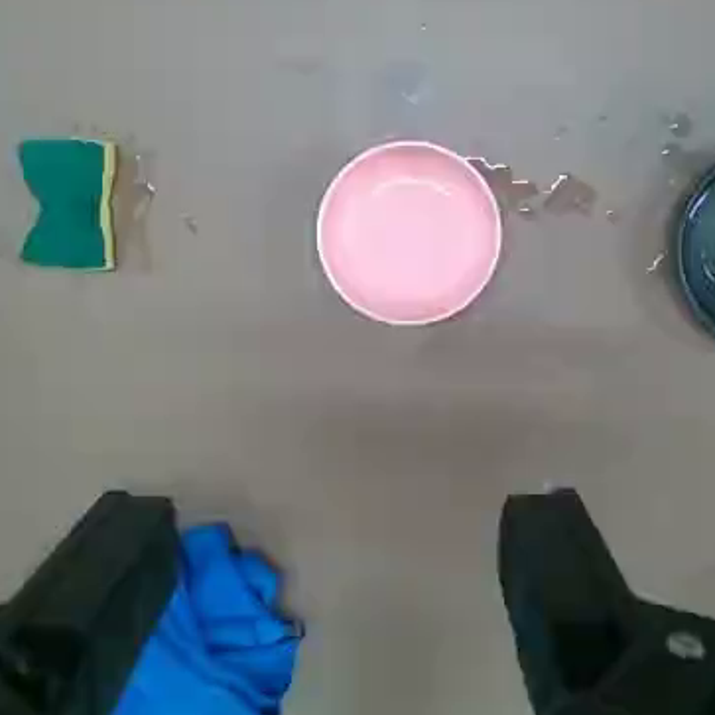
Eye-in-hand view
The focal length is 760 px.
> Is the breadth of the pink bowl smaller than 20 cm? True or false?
true
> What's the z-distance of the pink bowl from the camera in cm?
59.8
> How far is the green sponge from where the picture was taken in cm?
59.1
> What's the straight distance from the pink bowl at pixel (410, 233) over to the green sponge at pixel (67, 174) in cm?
27.1
